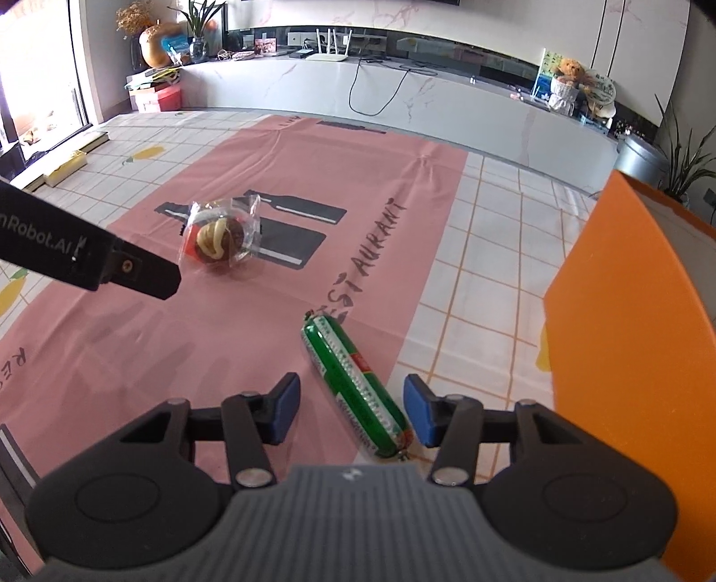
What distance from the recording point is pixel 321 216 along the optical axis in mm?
280

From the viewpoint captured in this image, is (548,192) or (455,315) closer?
(455,315)

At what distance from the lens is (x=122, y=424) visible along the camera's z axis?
149 mm

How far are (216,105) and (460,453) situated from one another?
2.222 metres

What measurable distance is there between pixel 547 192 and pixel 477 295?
0.234 m

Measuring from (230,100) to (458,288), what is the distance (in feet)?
6.600

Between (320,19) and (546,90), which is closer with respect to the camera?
(546,90)

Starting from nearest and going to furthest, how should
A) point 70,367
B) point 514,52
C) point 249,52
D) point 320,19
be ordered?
point 70,367 < point 514,52 < point 320,19 < point 249,52

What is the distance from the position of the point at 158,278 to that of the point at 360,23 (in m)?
1.917

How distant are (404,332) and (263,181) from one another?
21.8cm

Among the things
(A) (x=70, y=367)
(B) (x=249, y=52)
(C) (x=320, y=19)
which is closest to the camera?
(A) (x=70, y=367)

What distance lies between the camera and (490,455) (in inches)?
6.12

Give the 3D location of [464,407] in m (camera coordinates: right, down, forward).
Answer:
(0.031, 0.030, 0.088)

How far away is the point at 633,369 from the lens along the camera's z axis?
0.109 meters

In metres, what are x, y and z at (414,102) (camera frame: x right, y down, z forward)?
(0.285, -0.944, 1.375)

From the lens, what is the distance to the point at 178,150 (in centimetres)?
37.5

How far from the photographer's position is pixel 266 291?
0.220 meters

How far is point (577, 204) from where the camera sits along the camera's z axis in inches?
13.51

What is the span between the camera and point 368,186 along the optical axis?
317 mm

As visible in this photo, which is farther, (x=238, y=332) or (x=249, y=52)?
(x=249, y=52)

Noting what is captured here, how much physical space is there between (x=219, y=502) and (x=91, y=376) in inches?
7.42

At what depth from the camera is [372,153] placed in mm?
364

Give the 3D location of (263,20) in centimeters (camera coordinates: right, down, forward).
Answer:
(-54.8, -170.0, 143.9)
